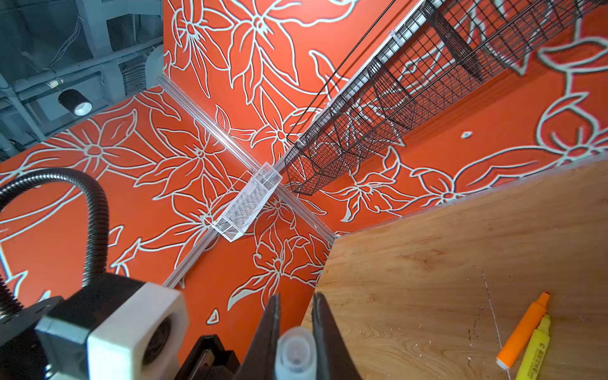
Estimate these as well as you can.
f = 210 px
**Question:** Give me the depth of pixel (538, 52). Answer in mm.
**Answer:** 351

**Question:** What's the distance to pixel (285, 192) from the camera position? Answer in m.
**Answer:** 0.92

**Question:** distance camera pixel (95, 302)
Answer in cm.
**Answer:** 9

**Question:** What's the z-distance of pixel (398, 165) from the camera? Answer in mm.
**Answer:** 605

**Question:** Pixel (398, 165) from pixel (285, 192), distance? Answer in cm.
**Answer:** 47

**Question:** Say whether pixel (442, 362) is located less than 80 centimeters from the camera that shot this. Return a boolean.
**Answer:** true

